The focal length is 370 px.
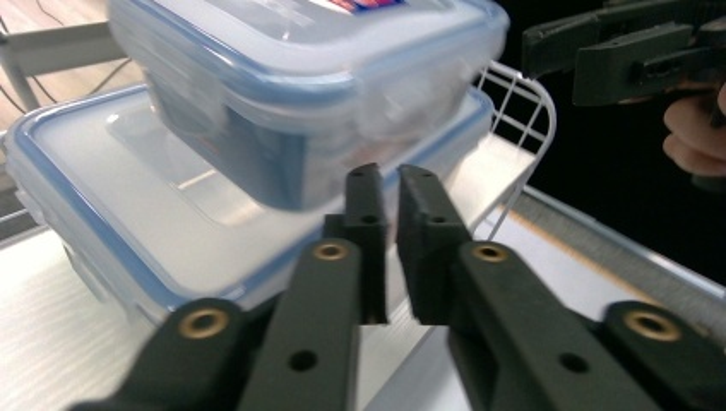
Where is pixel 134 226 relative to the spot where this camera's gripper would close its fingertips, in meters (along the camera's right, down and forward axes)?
(-0.085, 0.005, 0.010)

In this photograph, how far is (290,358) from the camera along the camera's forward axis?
51 millimetres

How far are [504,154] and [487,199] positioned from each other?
0.203ft

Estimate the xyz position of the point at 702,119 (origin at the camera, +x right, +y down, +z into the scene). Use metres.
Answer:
(0.179, -0.046, 0.195)

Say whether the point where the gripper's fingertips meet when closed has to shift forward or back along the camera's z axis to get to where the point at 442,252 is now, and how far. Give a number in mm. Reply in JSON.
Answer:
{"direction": "back", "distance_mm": 30}

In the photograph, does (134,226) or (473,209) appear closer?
(134,226)

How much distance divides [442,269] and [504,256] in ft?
0.049

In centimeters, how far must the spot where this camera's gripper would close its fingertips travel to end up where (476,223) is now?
13.8

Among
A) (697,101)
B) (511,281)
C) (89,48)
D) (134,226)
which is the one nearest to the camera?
(511,281)

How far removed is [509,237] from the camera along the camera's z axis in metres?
0.517

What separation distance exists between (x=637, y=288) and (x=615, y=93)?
0.454 m

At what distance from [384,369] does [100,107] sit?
0.986ft

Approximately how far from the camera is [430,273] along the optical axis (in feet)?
0.276

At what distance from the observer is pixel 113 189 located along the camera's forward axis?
13.1 centimetres

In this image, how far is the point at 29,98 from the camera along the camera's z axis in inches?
50.06

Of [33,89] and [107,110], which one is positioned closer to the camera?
[107,110]

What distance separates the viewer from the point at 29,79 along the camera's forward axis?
131.7 cm

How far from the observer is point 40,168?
0.425 feet

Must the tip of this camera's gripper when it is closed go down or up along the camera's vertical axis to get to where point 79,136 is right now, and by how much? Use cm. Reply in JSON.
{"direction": "up", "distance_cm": 2.9}

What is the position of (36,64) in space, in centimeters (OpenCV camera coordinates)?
(-108.2, -46.9, 122.3)

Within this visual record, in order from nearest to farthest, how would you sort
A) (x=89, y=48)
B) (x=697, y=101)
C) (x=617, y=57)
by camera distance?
(x=617, y=57) → (x=697, y=101) → (x=89, y=48)

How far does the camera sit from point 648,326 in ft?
0.198

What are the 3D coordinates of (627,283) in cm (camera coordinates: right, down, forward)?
(35.5, 10.4, 49.6)

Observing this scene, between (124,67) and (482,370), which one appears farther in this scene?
(124,67)

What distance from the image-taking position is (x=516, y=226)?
0.534 metres

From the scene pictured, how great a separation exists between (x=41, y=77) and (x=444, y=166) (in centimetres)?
221.6
